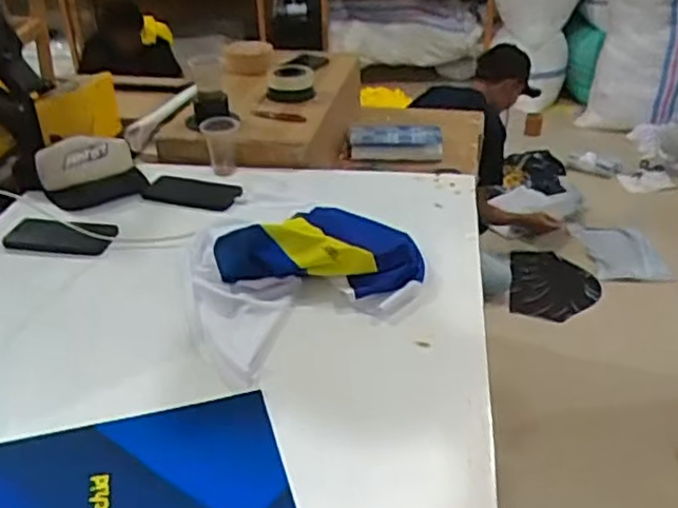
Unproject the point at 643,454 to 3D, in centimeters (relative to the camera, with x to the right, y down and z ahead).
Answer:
(76.6, 50.5, 177.8)

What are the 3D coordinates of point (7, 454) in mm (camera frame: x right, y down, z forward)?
(-348, 211, 724)

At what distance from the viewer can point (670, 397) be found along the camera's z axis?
193.1 cm

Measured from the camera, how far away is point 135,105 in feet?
6.21

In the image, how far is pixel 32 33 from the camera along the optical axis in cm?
240.0

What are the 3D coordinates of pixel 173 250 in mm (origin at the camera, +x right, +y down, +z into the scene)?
(-255, -6, 1067)

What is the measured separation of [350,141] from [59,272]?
28.38 inches

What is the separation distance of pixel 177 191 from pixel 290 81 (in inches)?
15.49

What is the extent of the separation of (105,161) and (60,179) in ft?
0.28

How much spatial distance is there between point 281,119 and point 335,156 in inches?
7.71

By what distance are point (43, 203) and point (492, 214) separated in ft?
5.68

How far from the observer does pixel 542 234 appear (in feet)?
8.14

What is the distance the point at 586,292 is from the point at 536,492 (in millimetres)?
769

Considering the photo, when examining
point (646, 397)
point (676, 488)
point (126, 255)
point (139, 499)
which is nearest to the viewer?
point (139, 499)

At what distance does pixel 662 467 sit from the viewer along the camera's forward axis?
1.76 metres

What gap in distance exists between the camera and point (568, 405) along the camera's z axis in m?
1.84

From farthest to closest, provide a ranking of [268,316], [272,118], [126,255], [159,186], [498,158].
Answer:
[498,158]
[272,118]
[159,186]
[126,255]
[268,316]

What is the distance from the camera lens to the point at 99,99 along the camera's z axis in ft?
4.90

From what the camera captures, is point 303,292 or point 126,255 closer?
point 303,292

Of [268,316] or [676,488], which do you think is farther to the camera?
[676,488]

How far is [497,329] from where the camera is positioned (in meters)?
2.07

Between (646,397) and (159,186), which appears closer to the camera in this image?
(159,186)

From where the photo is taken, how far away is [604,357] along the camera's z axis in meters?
2.23
